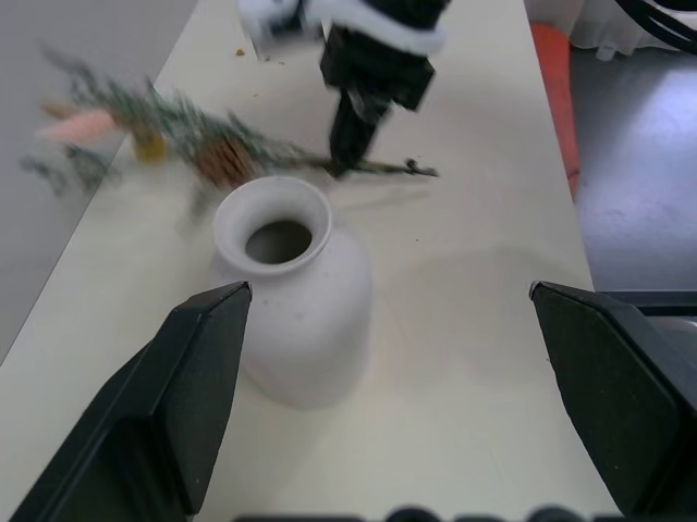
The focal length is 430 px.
How far is the spot at pixel (573, 290) from where the picture was taken?
Options: 0.8 in | 3.6 in | 1.7 in
3.6 in
Distance, the spot at pixel (364, 143) to the round vase at pixel (292, 294)?
Options: 11.1 in | 24.0 in | 5.1 in | 2.4 in
5.1 in
The round vase at pixel (292, 294) is how far from the camera?
Options: 3.6 in | 7.3 in | 5.1 in
7.3 in
distance from camera to the spot at pixel (180, 373)?
Options: 1.7 in | 2.6 in
2.6 in
What depth does the camera see the spot at pixel (452, 348) at?
Options: 11.1 in | 6.2 in
11.1 in
Would the spot at pixel (46, 276) be more than 20 in from the camera in this shot?
Options: Yes | No
No
From where the camera stands, is the spot at pixel (364, 143) or the spot at pixel (480, 257) closer?
Options: the spot at pixel (480, 257) | the spot at pixel (364, 143)
the spot at pixel (364, 143)
